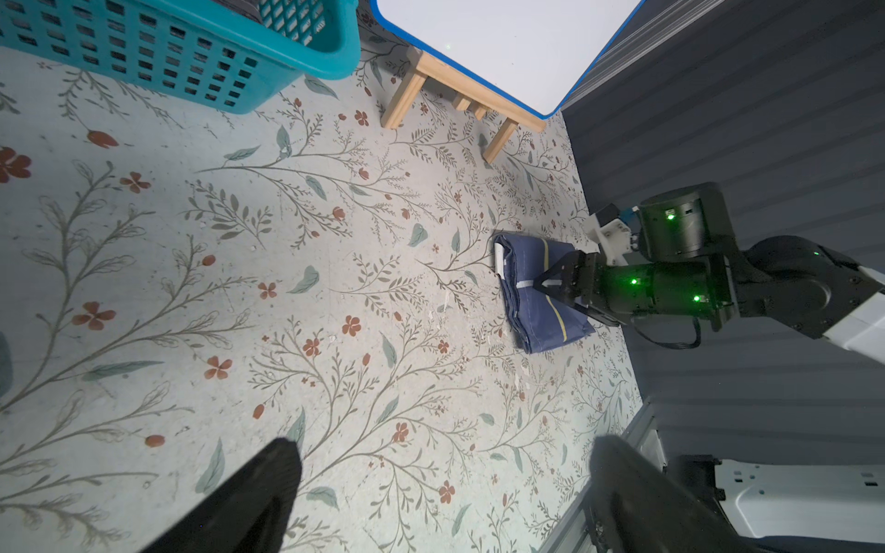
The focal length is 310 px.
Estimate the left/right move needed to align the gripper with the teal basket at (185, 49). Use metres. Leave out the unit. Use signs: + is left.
0.132
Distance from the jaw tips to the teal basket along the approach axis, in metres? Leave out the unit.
0.131
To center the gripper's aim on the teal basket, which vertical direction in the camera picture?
up
